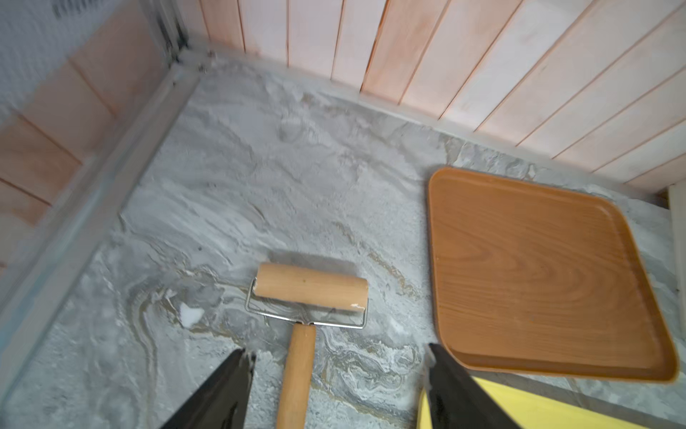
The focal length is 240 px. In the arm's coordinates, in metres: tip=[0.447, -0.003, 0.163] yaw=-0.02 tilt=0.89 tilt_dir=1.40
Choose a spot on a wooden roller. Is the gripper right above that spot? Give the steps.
Wooden roller: pixel (311, 286)
Going straight down, the gripper lands at: (310, 342)
Error right in the image ≈ -0.001 m
Error up in the image ≈ 0.044 m
Image right, in the arm's axes = (cos(yaw), sin(yaw)) = (cos(-0.02), sin(-0.02)) = (1.000, -0.020)
Image up, in the arm's axes = (-sin(yaw), cos(yaw)) = (0.020, 1.000)
Move = error right · image right + error up · image up = -0.001 · (1.000, -0.020) + 0.044 · (0.020, 1.000) = (0.000, 0.044) m
Goal = tip + move = (0.447, -0.003) + (0.000, 0.044) = (0.447, 0.041) m
Length of the move = √(0.000² + 0.044²) = 0.044 m
Lined up (within 0.02 m)? 0.044 ≥ 0.02, so no
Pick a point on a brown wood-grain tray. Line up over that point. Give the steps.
Brown wood-grain tray: pixel (538, 271)
Going straight down, the gripper lands at: (310, 342)
Error right in the image ≈ 0.283 m
Error up in the image ≈ 0.072 m
Image right, in the arm's axes = (cos(yaw), sin(yaw)) = (cos(-0.02), sin(-0.02)) = (1.000, -0.020)
Image up, in the arm's axes = (-sin(yaw), cos(yaw)) = (0.020, 1.000)
Move = error right · image right + error up · image up = 0.283 · (1.000, -0.020) + 0.072 · (0.020, 1.000) = (0.284, 0.066) m
Goal = tip + move = (0.447, -0.003) + (0.284, 0.066) = (0.731, 0.063) m
Length of the move = √(0.284² + 0.066²) = 0.292 m
Lined up before the move (within 0.02 m)? 0.292 ≥ 0.02, so no
